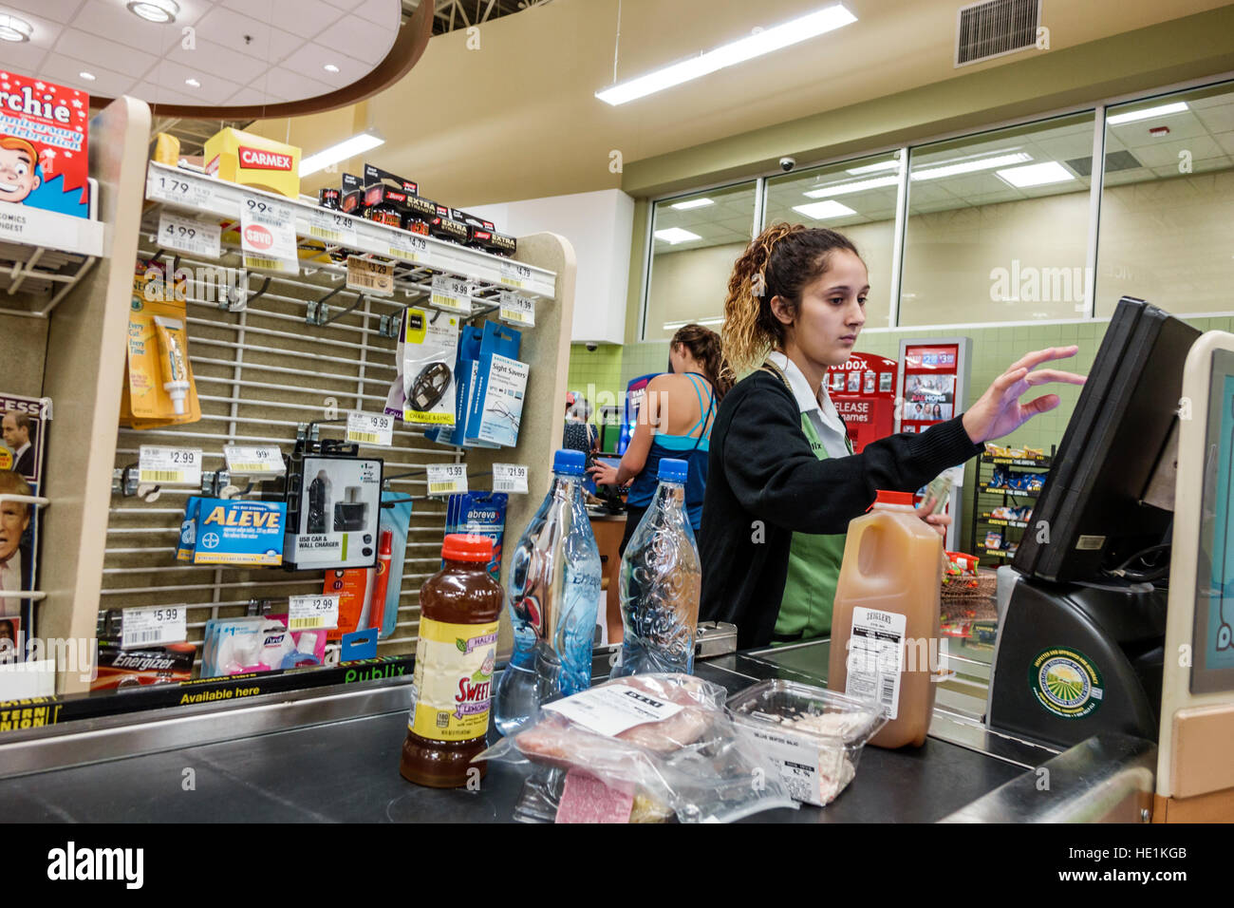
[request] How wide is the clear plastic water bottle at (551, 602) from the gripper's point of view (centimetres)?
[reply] Approximately 8.6 cm
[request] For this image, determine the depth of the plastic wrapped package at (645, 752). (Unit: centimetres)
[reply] Approximately 67.8 cm
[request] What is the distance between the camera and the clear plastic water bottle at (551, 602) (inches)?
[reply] Approximately 36.3 in
